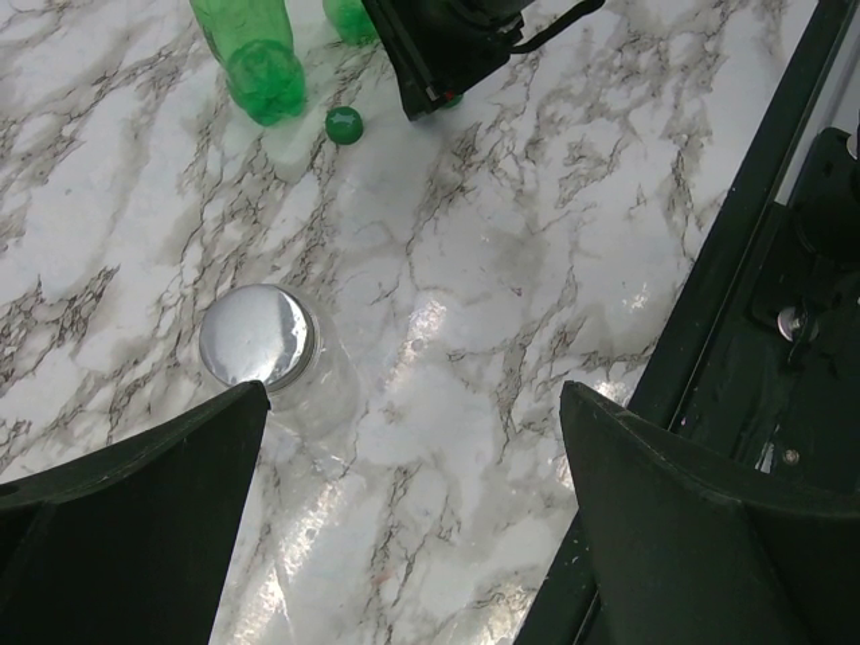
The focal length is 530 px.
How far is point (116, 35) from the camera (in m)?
0.458
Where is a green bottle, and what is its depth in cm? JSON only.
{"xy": [249, 34], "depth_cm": 34.8}
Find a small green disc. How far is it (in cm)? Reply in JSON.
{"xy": [344, 128], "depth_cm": 42.0}
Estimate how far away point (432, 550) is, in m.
0.340
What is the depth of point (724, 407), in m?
0.375
